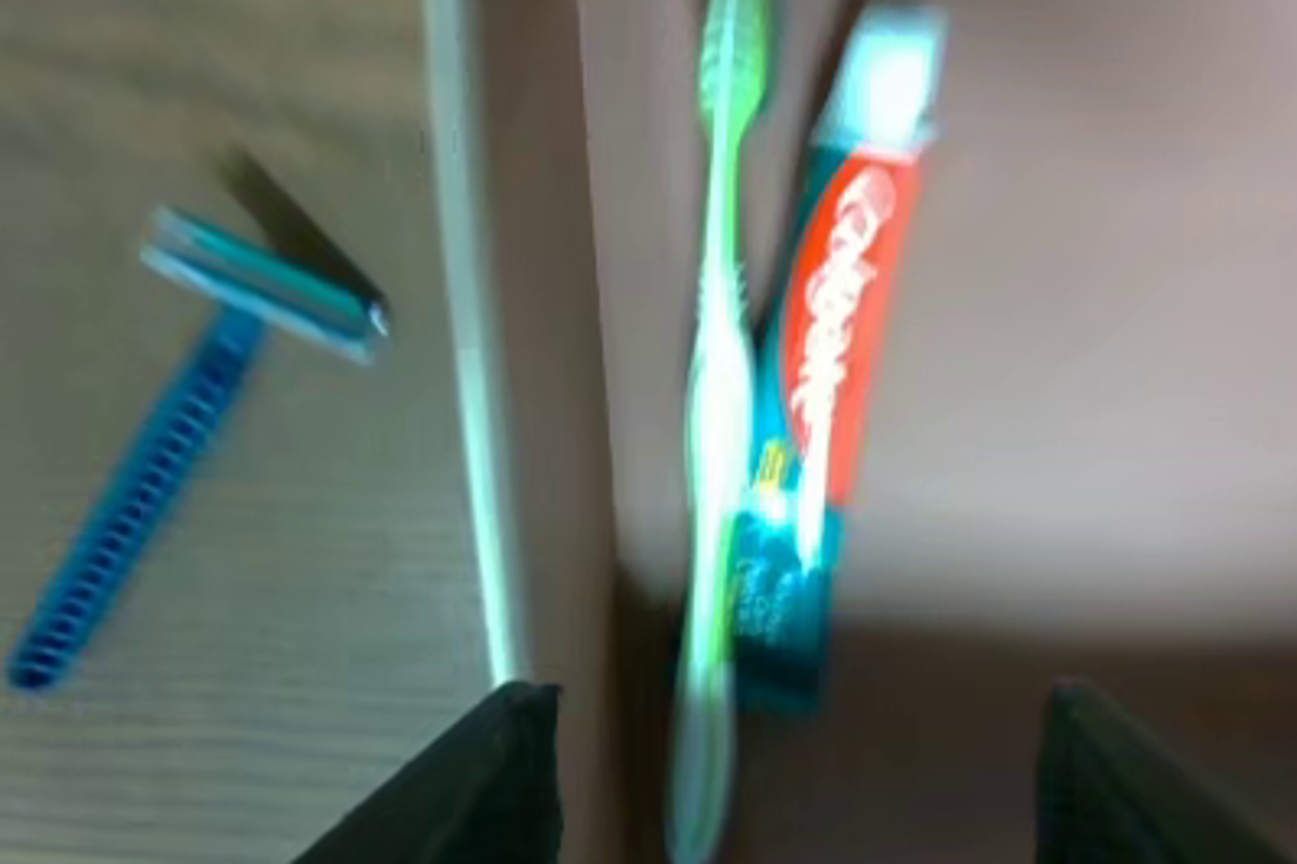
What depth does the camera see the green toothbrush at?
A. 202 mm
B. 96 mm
A. 202 mm
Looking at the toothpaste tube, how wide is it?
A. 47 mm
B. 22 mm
B. 22 mm
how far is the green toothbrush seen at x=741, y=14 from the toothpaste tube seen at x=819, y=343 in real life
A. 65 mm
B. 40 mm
A. 65 mm
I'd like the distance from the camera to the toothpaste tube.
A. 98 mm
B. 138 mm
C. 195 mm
C. 195 mm
